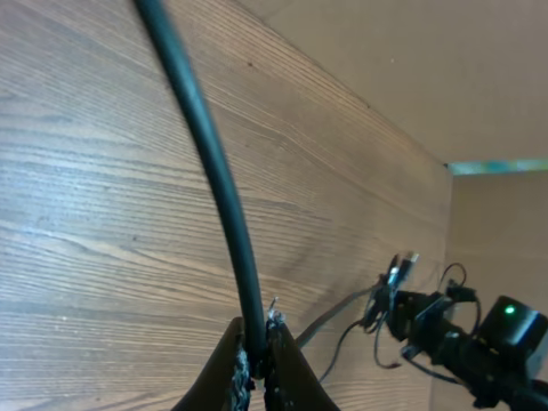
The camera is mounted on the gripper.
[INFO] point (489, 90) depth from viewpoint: 25.5 inches
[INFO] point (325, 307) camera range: 26.0 inches
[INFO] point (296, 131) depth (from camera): 24.3 inches
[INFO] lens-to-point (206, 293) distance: 19.4 inches
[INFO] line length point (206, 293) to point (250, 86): 12.1 inches
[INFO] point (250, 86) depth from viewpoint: 21.7 inches
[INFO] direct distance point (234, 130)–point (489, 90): 17.9 inches
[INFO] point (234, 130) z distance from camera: 20.8 inches
